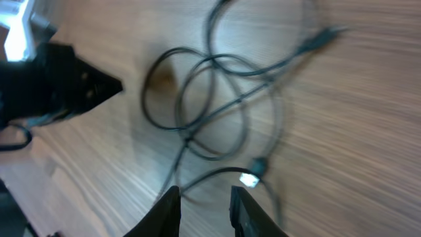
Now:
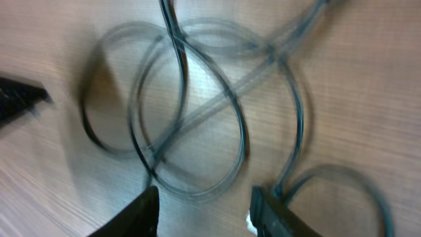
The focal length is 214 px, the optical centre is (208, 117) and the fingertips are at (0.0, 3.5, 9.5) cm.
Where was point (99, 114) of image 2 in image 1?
[154, 102]
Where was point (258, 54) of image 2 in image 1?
[259, 79]
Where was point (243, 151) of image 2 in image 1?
[242, 137]
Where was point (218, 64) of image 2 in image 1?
[235, 81]
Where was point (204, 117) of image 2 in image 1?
[221, 113]
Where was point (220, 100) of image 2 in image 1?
[232, 104]
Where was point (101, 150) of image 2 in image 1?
[154, 126]
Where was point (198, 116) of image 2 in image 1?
[218, 113]
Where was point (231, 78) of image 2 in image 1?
[241, 91]
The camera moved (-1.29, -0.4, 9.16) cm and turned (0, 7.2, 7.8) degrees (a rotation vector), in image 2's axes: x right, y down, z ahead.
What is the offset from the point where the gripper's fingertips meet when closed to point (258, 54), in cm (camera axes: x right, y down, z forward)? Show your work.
In image 1: (259, 79)
Lens distortion: small
Corrected for the turn = (259, 79) rotated by (0, -7.2, -7.8) degrees = (226, 75)
Shift in x = 226 - 258 = -32 px
Pixels from centre = 226 - 208 = 18 px
Depth = (focal length * move right - pixels from centre * move ahead) / shift = (214 * (-1.29) - 18 * 9.16) / (-32) = (-276.06 - 164.88) / (-32) = -440.94 / (-32) = 13.8 cm
Right of the camera = (x - centre x) * depth / focal length = (258 - 208) * 13.8 / 214 = 3.2 cm
Down from the camera = (y - centre y) * depth / focal length = (54 - 117) * 13.8 / 214 = -4.1 cm
From the fingertips = (right, down, depth) - fingertips = (3.2, -4.1, 13.8) - (0.0, 3.5, 9.5) = (3.2, -7.6, 4.3) cm
Would the fingertips close on that exact spot? no
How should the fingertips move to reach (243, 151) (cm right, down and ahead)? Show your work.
In image 1: (242, 137)
Lens distortion: small
Corrected for the turn = (242, 137) rotated by (0, -7.2, -7.8) degrees = (217, 134)
Shift in x = 217 - 243 = -26 px
Pixels from centre = 217 - 208 = 9 px
Depth = (focal length * move right - pixels from centre * move ahead) / shift = (214 * (-1.29) - 9 * 9.16) / (-26) = (-276.06 - 82.44) / (-26) = -358.5 / (-26) = 13.8 cm
Right of the camera = (x - centre x) * depth / focal length = (243 - 208) * 13.8 / 214 = 2.3 cm
Down from the camera = (y - centre y) * depth / focal length = (151 - 117) * 13.8 / 214 = 2.2 cm
From the fingertips = (right, down, depth) - fingertips = (2.3, 2.2, 13.8) - (0.0, 3.5, 9.5) = (2.3, -1.3, 4.3) cm
Would the fingertips close on that exact spot? no
